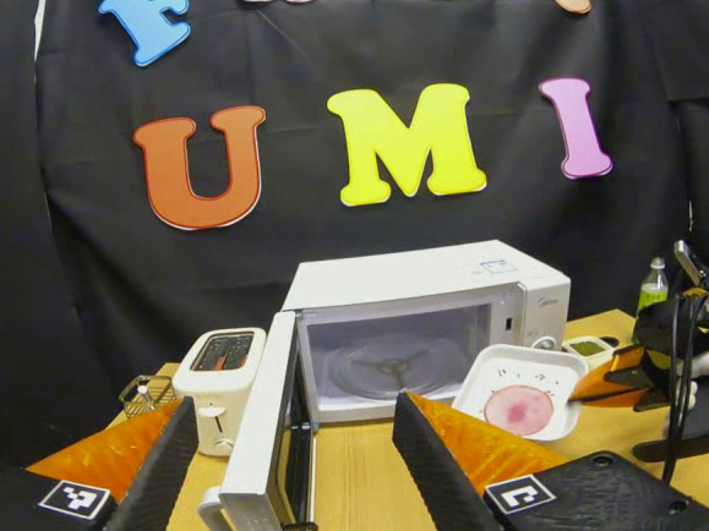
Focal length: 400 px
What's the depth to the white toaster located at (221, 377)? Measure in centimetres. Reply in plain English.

In camera coordinates, the white toaster located at (221, 377) has a depth of 47.0 centimetres.

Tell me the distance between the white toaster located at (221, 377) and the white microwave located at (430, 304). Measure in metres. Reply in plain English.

A straight line from the white toaster located at (221, 377) to the white microwave located at (430, 304) would be 0.290 metres long.

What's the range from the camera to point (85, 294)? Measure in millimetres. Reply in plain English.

The distance between the lens and point (85, 294) is 771 millimetres.

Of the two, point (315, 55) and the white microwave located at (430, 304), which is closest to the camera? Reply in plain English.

From the camera's viewpoint, the closer of point (315, 55) and the white microwave located at (430, 304) is the white microwave located at (430, 304).

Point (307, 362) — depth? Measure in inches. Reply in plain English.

In this image, the depth of point (307, 362) is roughly 20.3 inches.

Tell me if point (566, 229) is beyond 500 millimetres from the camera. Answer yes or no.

yes

